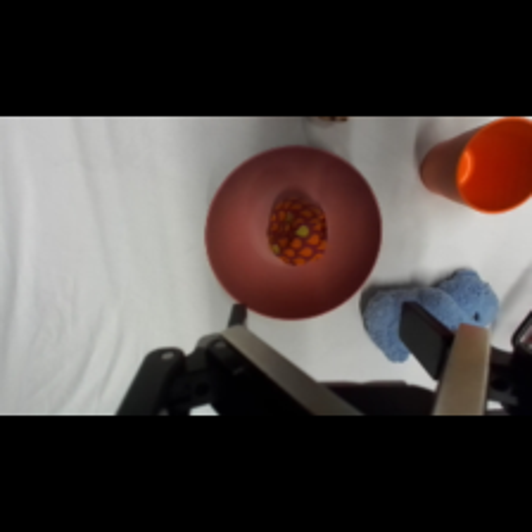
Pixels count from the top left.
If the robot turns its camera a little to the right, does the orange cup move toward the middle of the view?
yes

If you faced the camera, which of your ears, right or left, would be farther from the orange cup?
right

